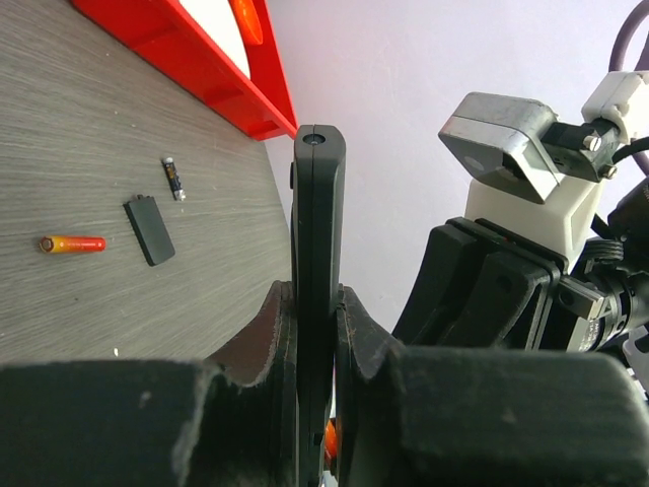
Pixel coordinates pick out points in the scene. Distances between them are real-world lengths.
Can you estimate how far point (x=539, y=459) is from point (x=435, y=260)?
About 6.4 inches.

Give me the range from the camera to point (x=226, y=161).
About 21.7 inches.

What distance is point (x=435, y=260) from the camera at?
About 7.4 inches.

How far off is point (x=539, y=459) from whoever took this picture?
About 1.2 inches.

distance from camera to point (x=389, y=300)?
About 31.1 inches.

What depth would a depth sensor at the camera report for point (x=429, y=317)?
About 7.3 inches.

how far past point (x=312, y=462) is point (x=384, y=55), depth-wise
About 23.7 inches.

